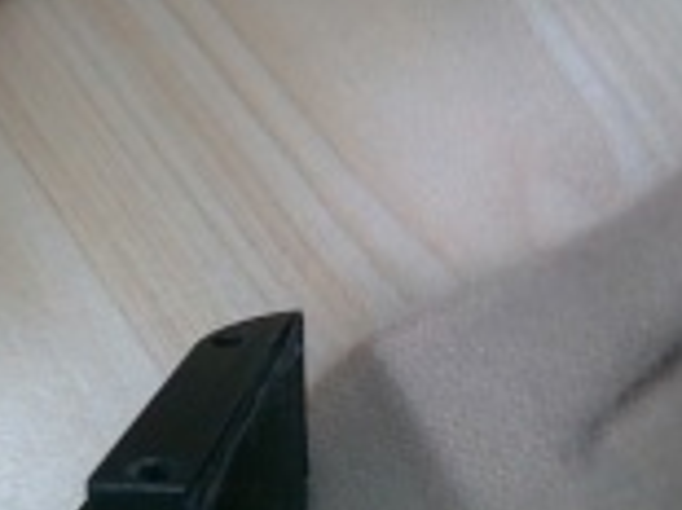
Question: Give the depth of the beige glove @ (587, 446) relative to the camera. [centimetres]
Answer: Roughly 10.8 centimetres from the viewpoint.

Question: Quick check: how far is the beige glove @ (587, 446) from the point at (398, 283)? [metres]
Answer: I'd say 0.040 metres.

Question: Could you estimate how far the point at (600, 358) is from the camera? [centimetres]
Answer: 11.2 centimetres from the camera.

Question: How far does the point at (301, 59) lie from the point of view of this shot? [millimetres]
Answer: That's 146 millimetres.

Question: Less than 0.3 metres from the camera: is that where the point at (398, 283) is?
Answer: Yes

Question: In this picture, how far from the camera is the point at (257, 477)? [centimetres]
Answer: It's roughly 8.4 centimetres from the lens.

